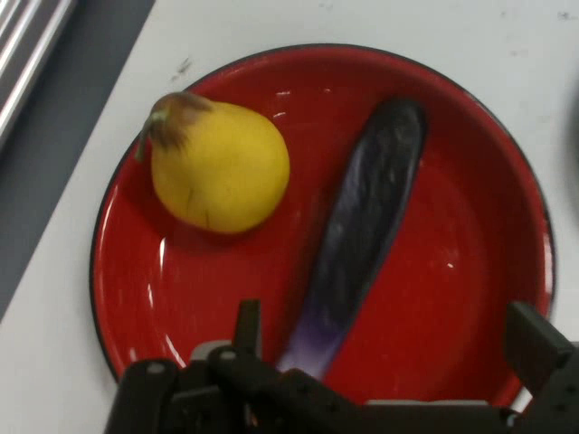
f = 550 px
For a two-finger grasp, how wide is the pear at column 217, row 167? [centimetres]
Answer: 8.4 centimetres
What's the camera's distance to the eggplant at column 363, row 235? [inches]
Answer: 11.8 inches
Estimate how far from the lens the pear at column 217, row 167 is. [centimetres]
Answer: 28.2 centimetres
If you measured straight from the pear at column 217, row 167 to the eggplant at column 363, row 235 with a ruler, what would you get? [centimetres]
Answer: 8.7 centimetres
